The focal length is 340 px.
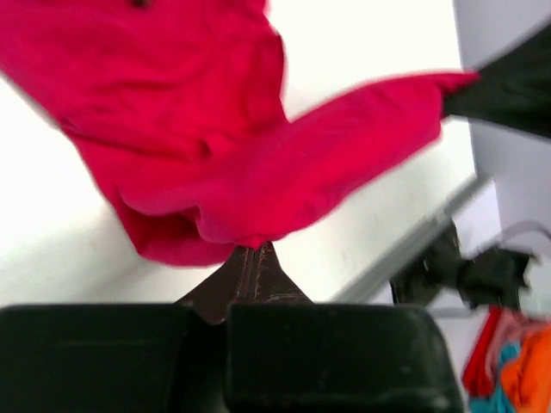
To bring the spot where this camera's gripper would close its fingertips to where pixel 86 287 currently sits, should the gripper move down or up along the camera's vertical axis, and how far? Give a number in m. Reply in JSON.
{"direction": "down", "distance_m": 0.046}

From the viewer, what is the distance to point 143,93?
0.282 meters

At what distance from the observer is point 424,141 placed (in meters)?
0.191

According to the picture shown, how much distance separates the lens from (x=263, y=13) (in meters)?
0.341

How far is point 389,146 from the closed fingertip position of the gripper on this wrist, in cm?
9.0

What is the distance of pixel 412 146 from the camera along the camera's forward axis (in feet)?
0.614

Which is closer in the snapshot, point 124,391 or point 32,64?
point 124,391

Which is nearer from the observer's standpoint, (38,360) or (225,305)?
(38,360)

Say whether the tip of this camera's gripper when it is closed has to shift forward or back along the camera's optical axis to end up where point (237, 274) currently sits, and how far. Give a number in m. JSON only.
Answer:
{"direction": "back", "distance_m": 0.048}

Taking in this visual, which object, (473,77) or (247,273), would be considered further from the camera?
(473,77)

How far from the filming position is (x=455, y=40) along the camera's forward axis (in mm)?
571

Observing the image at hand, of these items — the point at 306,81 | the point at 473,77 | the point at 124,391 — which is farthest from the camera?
the point at 306,81

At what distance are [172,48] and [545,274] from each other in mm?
512

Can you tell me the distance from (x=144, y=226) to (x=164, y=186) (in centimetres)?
3.9

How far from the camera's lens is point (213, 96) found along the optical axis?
319mm

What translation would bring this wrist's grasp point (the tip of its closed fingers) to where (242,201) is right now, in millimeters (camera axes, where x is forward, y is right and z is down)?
(5, -7, -20)

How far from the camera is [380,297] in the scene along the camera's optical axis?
1.606ft

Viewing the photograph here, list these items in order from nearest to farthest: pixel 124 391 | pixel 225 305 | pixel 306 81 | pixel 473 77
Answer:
pixel 124 391 → pixel 225 305 → pixel 473 77 → pixel 306 81

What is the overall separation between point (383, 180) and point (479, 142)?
1.154 ft

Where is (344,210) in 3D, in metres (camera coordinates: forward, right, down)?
(0.440, 0.098, 0.001)

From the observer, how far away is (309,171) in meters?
0.163

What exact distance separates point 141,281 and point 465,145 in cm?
60.6

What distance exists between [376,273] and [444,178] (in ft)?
0.753

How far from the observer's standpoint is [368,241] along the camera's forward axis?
18.71 inches

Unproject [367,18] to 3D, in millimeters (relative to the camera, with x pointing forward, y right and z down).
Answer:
(436, 128, -249)

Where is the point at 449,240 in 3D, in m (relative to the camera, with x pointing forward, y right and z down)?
(0.595, 0.320, 0.054)

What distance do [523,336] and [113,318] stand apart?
2.945 feet
